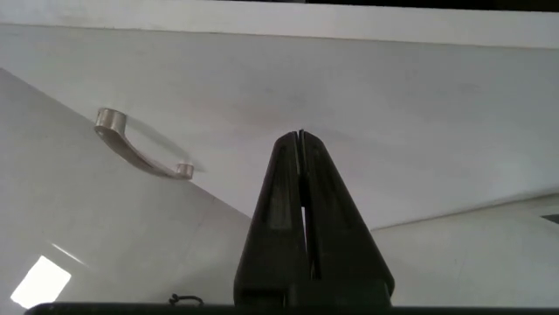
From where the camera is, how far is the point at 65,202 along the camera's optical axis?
3.446 feet

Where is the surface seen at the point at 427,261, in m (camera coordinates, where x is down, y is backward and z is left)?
(0.336, -0.914, -0.480)

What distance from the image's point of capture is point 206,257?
3.152ft

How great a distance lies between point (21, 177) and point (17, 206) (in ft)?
0.366

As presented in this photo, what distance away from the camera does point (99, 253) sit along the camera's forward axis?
3.232 ft

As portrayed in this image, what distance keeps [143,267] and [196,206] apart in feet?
0.855

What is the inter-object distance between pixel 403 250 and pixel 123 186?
3.330ft

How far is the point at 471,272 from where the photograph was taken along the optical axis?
89.3cm

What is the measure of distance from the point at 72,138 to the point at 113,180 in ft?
0.896

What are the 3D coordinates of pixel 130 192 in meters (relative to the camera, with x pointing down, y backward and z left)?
(0.133, -1.050, 0.546)

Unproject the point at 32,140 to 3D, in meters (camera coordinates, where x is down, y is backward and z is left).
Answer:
(-0.066, -1.143, 0.993)

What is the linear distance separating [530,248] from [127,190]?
137.5 cm

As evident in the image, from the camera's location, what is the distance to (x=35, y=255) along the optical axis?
1001 millimetres

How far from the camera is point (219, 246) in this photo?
0.973 meters

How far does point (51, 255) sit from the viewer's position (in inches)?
39.26

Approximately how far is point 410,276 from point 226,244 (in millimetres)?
608

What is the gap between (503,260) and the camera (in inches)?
35.22

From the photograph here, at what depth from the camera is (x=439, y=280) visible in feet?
2.930
